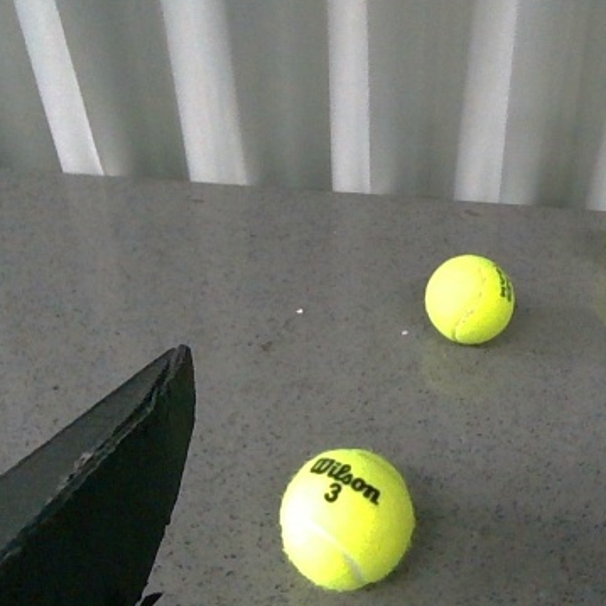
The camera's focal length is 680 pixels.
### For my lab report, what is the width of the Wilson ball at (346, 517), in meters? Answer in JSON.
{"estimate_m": 0.069}

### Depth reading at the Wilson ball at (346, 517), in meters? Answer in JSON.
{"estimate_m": 0.318}

